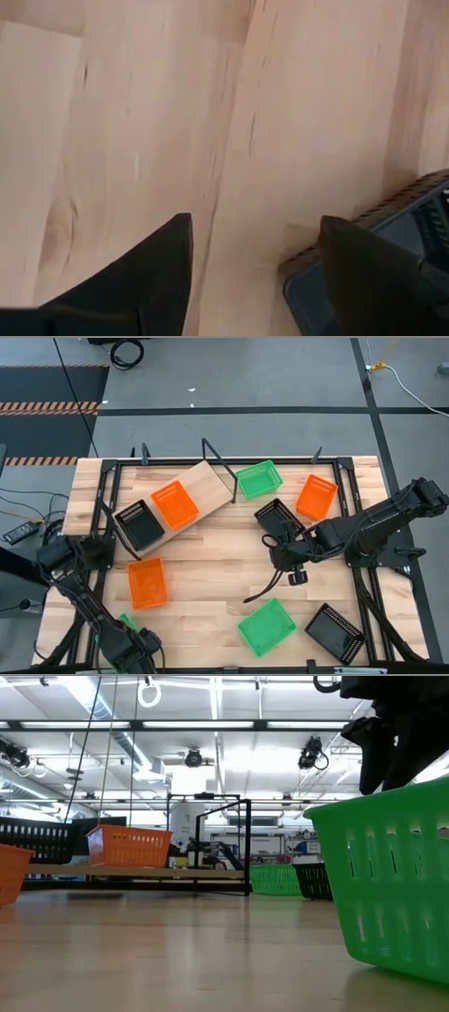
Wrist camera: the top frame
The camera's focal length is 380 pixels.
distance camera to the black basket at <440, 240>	26.9 centimeters
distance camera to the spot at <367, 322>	7.9 centimeters
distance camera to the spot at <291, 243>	24.4 centimeters
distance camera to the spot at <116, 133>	21.7 centimeters
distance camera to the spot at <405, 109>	26.5 centimeters
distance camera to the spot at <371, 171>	25.8 centimeters
